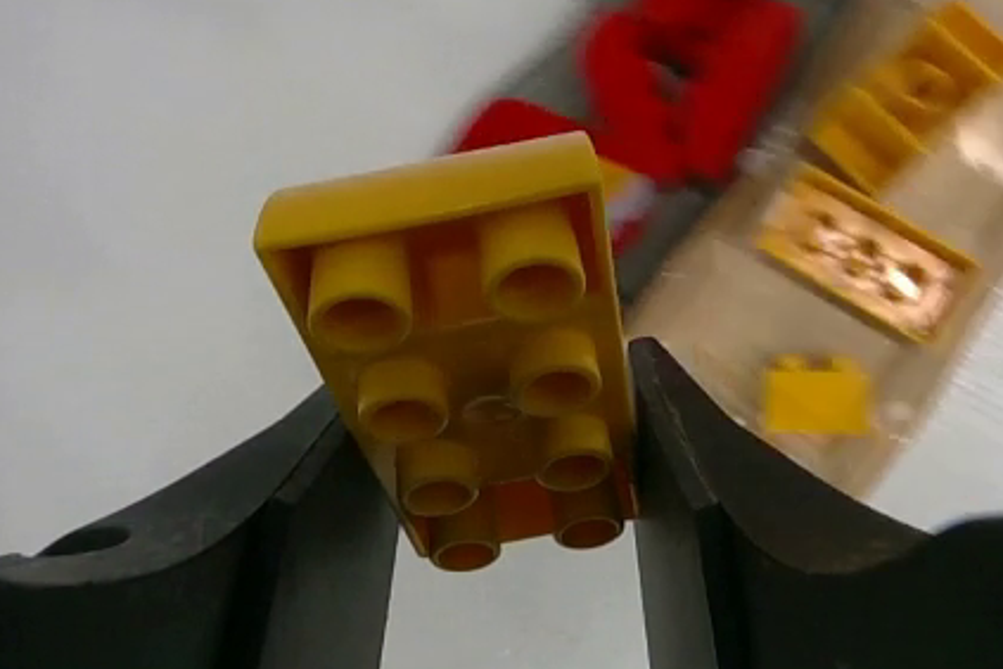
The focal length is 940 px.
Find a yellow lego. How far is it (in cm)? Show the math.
Location: (444, 288)
Edges: (329, 387), (621, 332)
Size in the image = sqrt((621 - 329)^2 + (387 - 332)^2) = 297 px
Physical size: about 3.2 cm
Distance from the camera = focal length * physical size / size in the image = 940 * 3.2 / 297 = 10.1 cm
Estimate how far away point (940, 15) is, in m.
0.29
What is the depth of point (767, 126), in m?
0.29
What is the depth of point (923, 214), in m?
0.32
